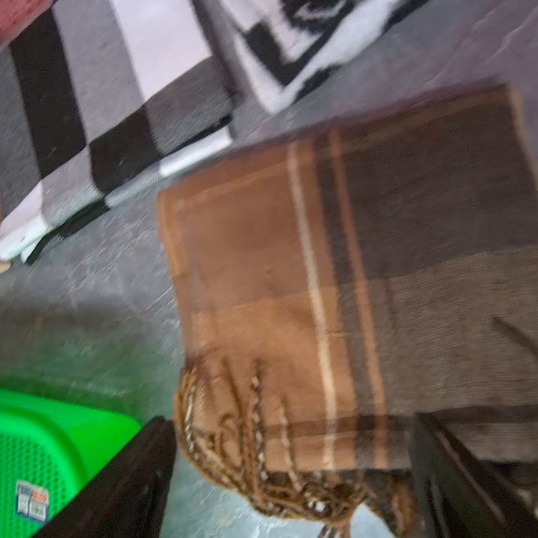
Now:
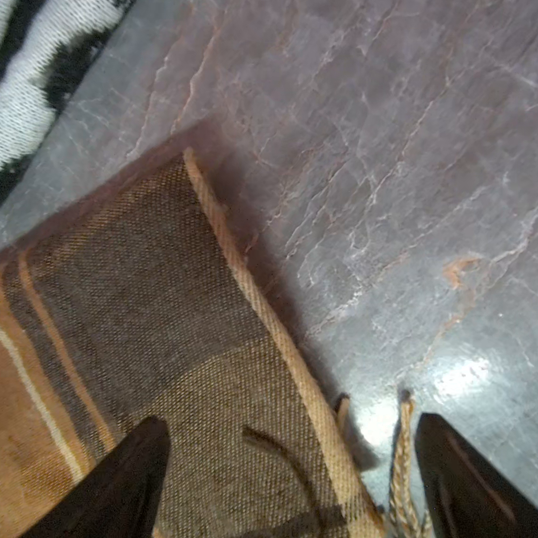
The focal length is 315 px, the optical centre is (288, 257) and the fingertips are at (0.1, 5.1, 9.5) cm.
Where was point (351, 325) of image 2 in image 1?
out of view
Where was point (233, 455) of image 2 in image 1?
[476, 339]
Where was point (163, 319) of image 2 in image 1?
[449, 209]
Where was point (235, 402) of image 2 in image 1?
[492, 296]
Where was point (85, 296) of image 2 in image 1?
[385, 174]
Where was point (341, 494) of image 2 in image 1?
out of view
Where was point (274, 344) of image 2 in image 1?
out of view
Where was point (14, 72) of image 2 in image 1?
out of view
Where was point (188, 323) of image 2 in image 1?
[472, 218]
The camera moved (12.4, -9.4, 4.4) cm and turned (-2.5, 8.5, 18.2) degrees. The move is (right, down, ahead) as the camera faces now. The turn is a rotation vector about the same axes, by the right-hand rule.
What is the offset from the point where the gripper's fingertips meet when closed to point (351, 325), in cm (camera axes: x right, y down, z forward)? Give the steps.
In image 1: out of view, so can't triangulate
Depth ≈ 17.8 cm
Right of the camera ≈ 3.6 cm
Down from the camera ≈ 3.5 cm
From the fingertips = (right, down, depth) - fingertips = (3.6, 3.5, 17.8) - (0.1, 5.1, 9.5) = (3.5, -1.6, 8.3) cm
Is that point where the fingertips would close? no
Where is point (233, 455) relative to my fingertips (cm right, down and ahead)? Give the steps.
In image 1: (476, 339)
Lens distortion: small
Without the rotation = (476, 339) rotated by (2.5, -8.5, -18.2) degrees = (429, 269)
Parallax in x = 429 - 233 = 196 px
Pixels from centre = 429 - 288 = 141 px
Depth = (focal length * move right - pixels from centre * move ahead) / parallax = (315 * 12.4 - 141 * 4.4) / 196 = (3906 - 620.4) / 196 = 3285.6 / 196 = 16.8 cm
Right of the camera ≈ -2.9 cm
Down from the camera ≈ 9.8 cm
From the fingertips = (right, down, depth) - fingertips = (-2.9, 9.8, 16.8) - (0.1, 5.1, 9.5) = (-3.0, 4.7, 7.3) cm
Is that point where the fingertips would close? no
